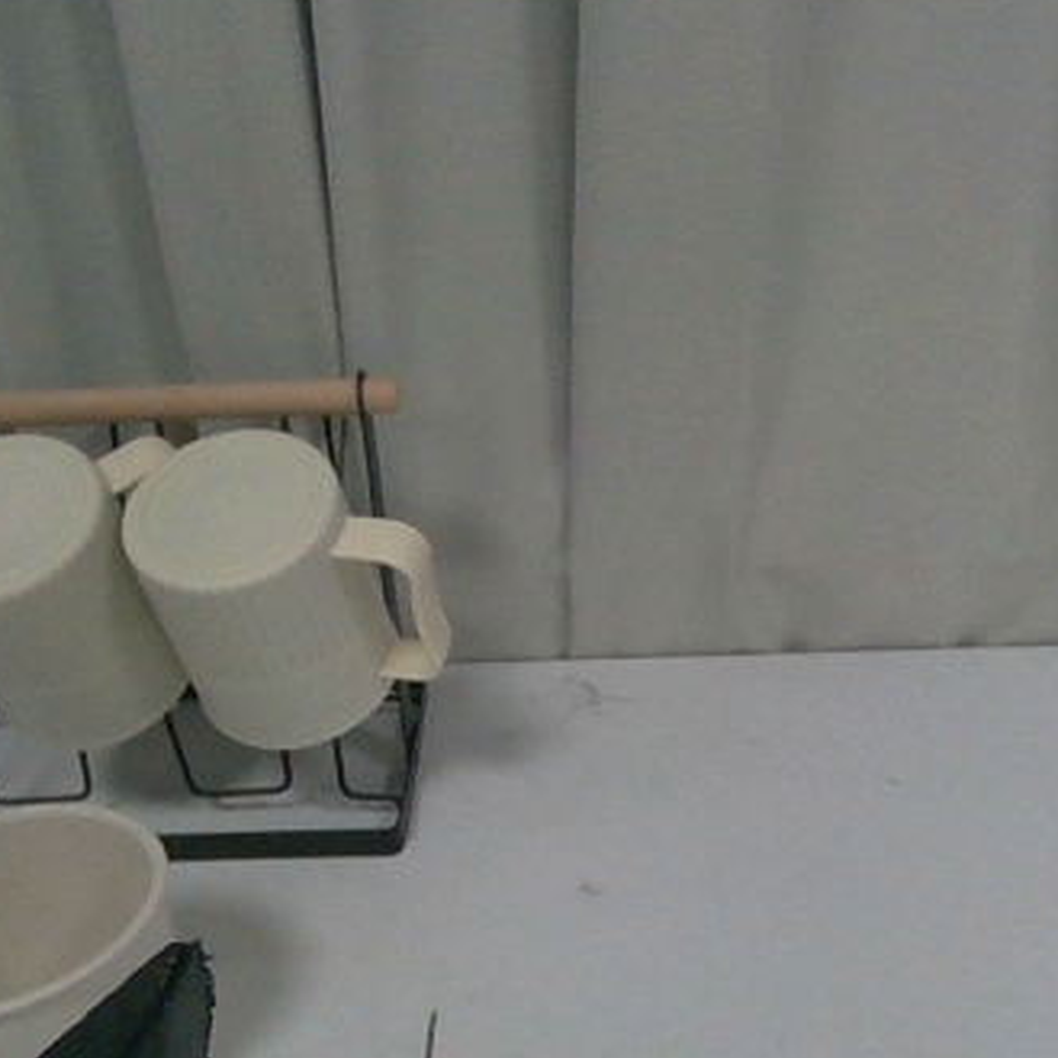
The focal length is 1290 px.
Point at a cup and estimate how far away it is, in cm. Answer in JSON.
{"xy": [249, 551], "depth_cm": 41.9}
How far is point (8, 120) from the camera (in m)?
0.478
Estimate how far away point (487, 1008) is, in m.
0.446
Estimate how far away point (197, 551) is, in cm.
42.1
